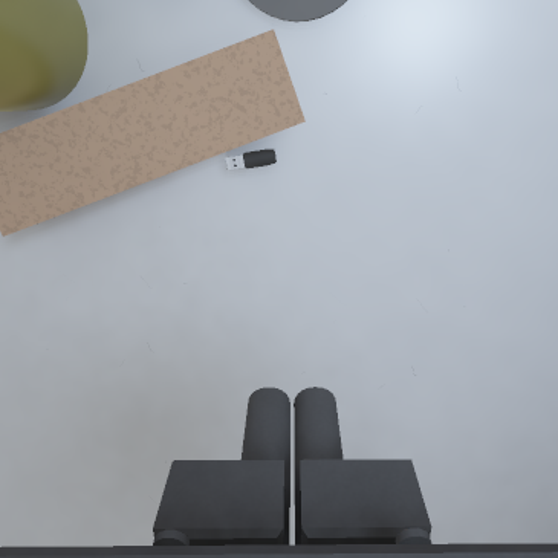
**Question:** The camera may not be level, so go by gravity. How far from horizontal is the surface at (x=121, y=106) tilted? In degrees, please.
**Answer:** 10

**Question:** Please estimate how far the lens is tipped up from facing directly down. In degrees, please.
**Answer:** 20

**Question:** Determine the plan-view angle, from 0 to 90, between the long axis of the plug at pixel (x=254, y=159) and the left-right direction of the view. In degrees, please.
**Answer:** 10

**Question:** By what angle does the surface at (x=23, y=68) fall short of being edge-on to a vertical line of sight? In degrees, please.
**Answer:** 1

